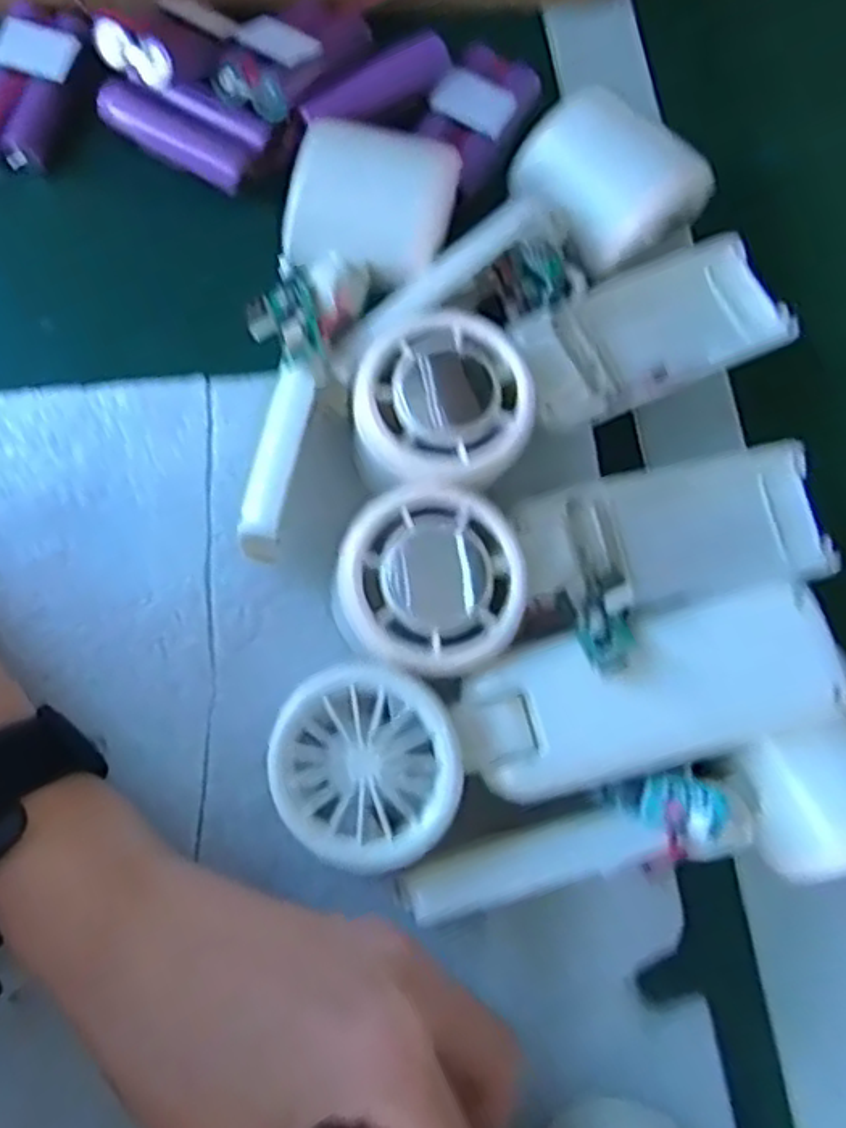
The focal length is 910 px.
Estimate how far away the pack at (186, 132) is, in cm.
36.9
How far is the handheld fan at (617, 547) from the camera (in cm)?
28.8
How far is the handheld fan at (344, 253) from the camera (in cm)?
31.9
